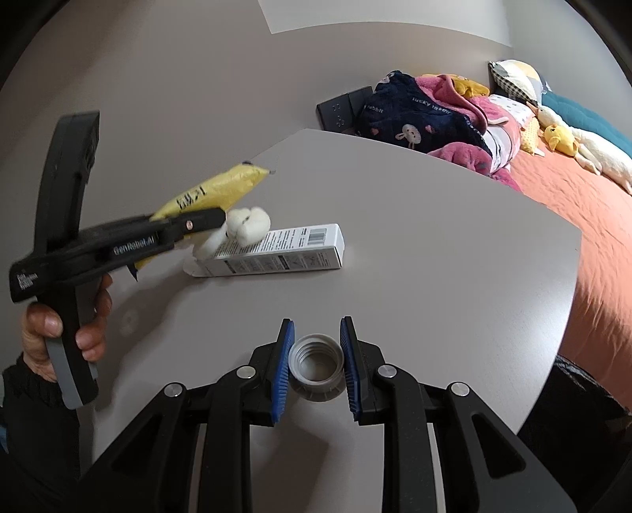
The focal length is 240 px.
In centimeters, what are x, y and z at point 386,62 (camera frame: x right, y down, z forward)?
(17.7, -52.3, 43.9)

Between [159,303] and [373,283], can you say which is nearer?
[373,283]

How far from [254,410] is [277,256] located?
14.5cm

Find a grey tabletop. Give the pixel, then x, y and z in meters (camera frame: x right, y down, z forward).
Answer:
(434,245), at (0.098, -0.017, 0.186)

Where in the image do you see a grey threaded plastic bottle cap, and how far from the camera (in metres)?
[315,367], 0.101 metres

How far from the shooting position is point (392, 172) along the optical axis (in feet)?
0.859

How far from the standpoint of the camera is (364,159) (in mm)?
296

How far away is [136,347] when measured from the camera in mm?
204

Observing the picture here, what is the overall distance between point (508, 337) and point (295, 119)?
0.474 metres

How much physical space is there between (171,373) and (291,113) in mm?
456

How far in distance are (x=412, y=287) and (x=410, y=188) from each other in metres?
0.122

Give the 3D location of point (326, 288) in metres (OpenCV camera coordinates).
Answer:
(0.007, 0.018, 0.191)

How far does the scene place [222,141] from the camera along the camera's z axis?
35.1cm

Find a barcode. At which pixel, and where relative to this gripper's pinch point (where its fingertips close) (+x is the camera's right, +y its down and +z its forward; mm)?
[317, 236], offset (-1, -59, 60)

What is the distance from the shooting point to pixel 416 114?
0.369 meters

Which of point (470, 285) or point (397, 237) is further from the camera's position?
point (397, 237)

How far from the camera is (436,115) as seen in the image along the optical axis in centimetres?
35.1

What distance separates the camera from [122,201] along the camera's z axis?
0.928 feet

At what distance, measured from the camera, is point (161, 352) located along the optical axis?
192mm
